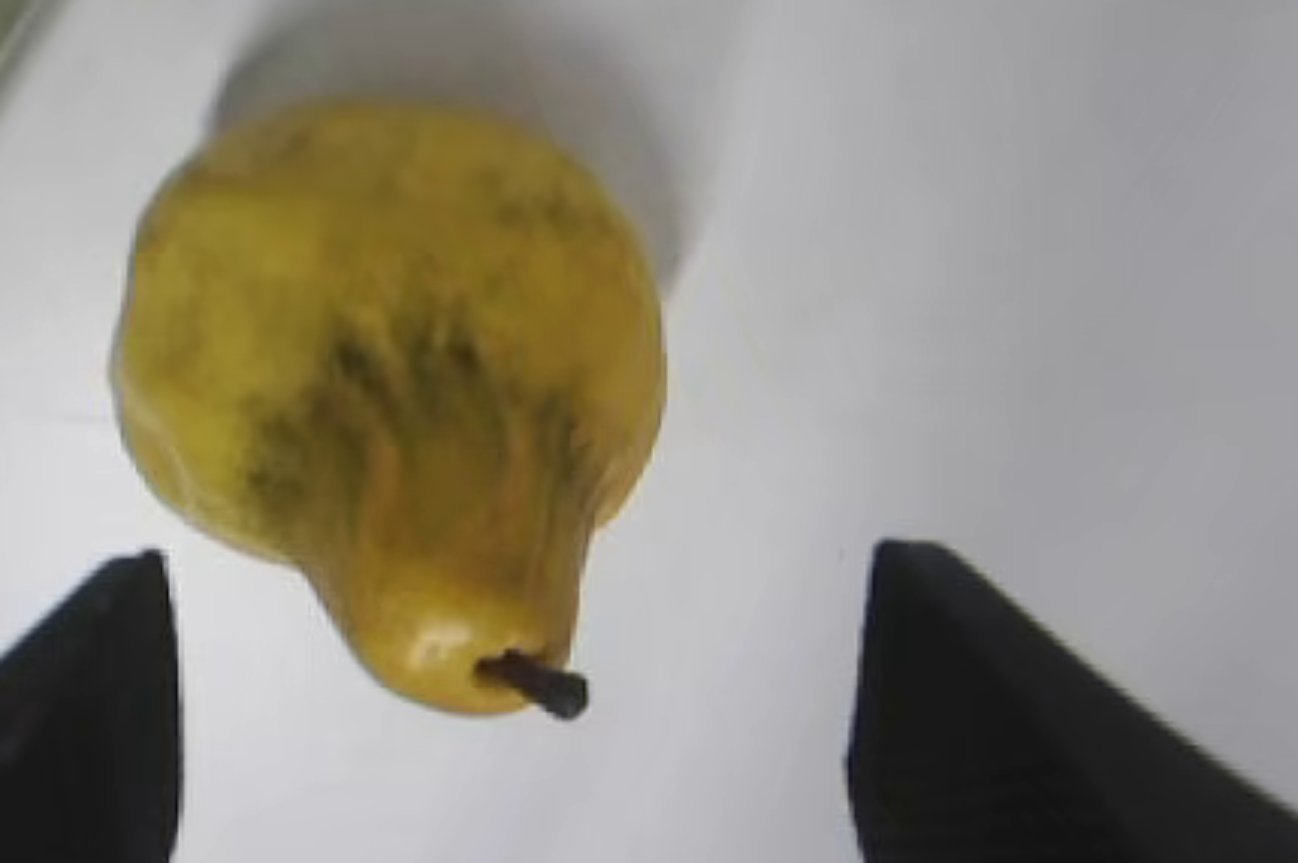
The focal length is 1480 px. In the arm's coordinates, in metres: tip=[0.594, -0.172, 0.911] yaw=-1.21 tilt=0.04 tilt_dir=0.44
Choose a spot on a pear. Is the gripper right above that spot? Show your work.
Pear: at (384, 381)
Spot straight below the gripper: (507, 374)
Error right in the picture ≈ -0.014 m
Error up in the picture ≈ -0.001 m
Picture right, in the arm's axes = (cos(yaw), sin(yaw)) = (cos(-1.21), sin(-1.21)) = (0.353, -0.936)
Picture up, in the arm's axes = (-sin(yaw), cos(yaw)) = (0.936, 0.353)
Move = error right * picture right + error up * picture up = -0.014 * (0.353, -0.936) + (-0.001) * (0.936, 0.353) = (-0.006, 0.013) m
Goal = tip + move = (0.594, -0.172) + (-0.006, 0.013) = (0.588, -0.159) m
Length of the move = sqrt((-0.006)^2 + 0.013^2) = 0.014 m
Lined up (within 0.02 m)? 0.014 < 0.02, so yes
